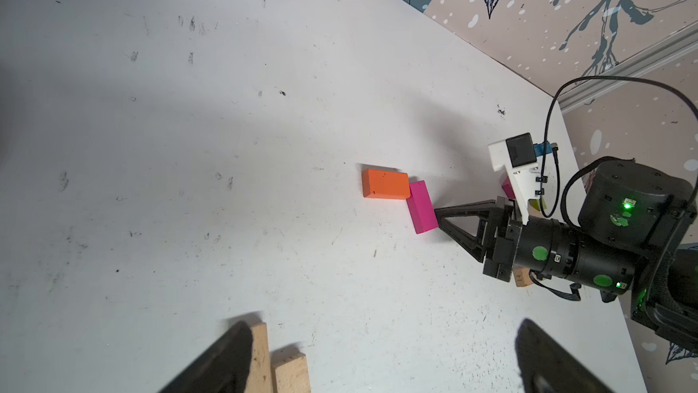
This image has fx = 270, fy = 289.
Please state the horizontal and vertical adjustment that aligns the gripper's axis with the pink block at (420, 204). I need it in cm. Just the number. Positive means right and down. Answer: (+4.8, +9.2)
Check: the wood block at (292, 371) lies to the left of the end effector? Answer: Yep.
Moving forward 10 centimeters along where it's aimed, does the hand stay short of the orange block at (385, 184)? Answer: Yep.
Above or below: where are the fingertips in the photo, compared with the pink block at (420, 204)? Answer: Below.
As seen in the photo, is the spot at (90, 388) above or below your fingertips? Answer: Below.
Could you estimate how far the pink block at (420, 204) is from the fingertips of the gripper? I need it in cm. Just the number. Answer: 24.8
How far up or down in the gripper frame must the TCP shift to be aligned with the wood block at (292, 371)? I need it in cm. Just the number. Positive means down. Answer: +13.3
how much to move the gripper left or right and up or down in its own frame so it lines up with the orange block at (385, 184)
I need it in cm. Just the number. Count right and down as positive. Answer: (+0.4, +6.1)
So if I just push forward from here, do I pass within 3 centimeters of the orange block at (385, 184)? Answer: Nope.
